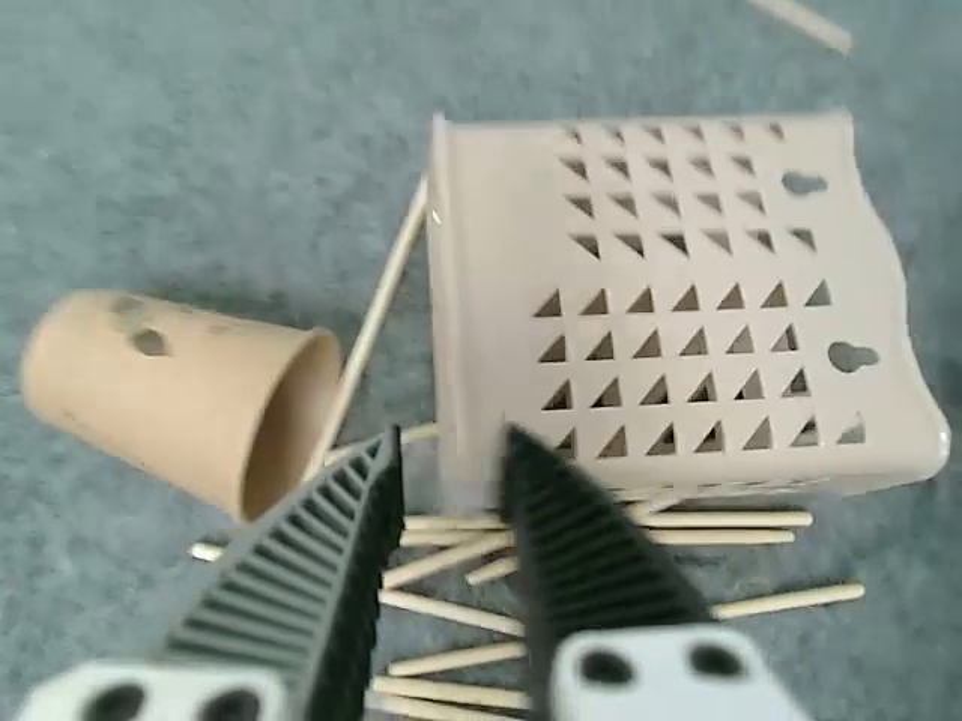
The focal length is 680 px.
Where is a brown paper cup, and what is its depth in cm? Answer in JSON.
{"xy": [205, 398], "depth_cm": 21.2}
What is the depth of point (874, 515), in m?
0.266
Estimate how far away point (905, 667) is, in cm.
25.4
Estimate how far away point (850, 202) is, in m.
0.174
